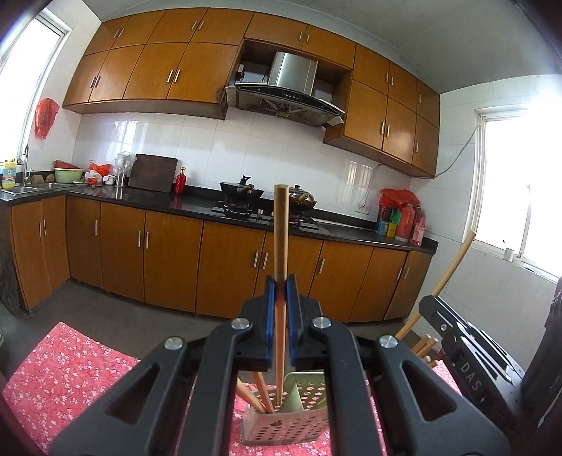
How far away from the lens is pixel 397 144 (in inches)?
62.29

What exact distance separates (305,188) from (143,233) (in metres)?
1.366

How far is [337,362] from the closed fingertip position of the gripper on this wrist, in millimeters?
76

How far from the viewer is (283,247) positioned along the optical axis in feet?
0.348

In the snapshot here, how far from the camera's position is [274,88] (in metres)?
1.228

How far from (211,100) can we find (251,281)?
127.7cm

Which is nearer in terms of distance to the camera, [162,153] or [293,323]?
[293,323]

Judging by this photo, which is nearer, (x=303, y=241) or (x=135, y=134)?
(x=303, y=241)

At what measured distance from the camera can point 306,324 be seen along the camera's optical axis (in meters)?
0.081

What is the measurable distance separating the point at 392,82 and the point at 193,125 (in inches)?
72.30

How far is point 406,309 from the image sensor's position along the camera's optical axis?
1750 millimetres

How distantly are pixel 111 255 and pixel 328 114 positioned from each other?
6.082 feet

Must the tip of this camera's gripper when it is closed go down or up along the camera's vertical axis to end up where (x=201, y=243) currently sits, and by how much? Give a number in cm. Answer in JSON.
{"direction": "down", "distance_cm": 5.5}

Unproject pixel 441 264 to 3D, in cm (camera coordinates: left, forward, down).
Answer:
(-146.5, 154.7, 32.0)

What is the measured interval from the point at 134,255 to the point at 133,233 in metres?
0.153

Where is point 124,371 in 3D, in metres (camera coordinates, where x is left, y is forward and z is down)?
(0.296, 0.259, 0.270)

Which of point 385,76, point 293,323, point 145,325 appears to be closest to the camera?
point 293,323

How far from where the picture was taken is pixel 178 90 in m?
1.182

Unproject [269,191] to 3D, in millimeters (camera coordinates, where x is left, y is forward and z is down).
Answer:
(92, 1843, -327)

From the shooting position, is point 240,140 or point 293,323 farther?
point 240,140

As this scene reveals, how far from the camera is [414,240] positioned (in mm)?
1699

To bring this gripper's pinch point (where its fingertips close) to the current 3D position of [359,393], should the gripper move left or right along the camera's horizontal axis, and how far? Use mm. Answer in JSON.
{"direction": "right", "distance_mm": 22}

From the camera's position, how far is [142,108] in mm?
1360

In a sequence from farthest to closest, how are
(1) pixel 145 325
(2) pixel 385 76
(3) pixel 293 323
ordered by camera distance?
(2) pixel 385 76 > (1) pixel 145 325 > (3) pixel 293 323

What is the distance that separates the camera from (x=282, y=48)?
126.8 centimetres

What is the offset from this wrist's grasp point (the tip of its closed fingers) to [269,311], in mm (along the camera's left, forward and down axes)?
(5, -42, 1)

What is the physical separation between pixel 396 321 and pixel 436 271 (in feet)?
2.140
